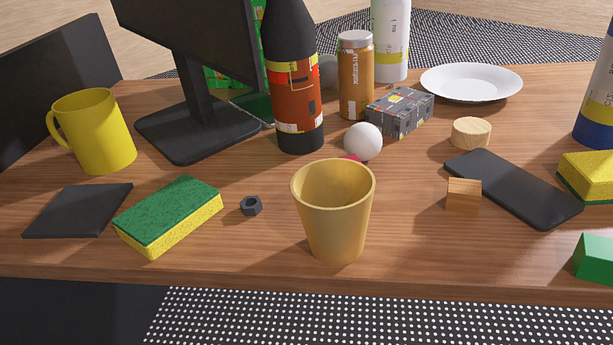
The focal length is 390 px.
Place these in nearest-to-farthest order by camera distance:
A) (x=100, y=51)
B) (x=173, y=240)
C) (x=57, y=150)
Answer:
(x=173, y=240) < (x=57, y=150) < (x=100, y=51)

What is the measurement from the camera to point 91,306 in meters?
0.86

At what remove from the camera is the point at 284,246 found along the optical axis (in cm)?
45.4

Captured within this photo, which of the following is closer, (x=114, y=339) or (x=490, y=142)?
(x=490, y=142)

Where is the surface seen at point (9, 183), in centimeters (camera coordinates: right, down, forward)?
(-47.6, 1.7, 62.5)

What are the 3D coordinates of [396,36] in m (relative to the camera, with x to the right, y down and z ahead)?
(0.171, -0.259, 0.741)

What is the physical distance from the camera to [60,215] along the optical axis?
1.745 ft

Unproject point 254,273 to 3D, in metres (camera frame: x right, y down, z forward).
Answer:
(-0.057, 0.111, 0.427)

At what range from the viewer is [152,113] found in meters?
0.76

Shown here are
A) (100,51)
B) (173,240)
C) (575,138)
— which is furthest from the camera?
(100,51)

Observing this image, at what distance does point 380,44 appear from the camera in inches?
29.82

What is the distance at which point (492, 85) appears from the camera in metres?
0.73

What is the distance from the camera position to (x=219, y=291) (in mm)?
1166

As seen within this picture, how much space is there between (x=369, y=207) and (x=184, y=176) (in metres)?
0.28

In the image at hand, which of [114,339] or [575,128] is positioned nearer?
[575,128]

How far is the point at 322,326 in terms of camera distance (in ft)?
3.41

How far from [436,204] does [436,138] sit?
159mm

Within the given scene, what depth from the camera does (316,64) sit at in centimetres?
54.9

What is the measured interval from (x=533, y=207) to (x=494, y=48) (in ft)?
8.00

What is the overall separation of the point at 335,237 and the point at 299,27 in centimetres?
28.0

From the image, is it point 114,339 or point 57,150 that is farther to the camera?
point 114,339

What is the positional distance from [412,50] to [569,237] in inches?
95.80

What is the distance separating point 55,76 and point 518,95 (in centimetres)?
87.9
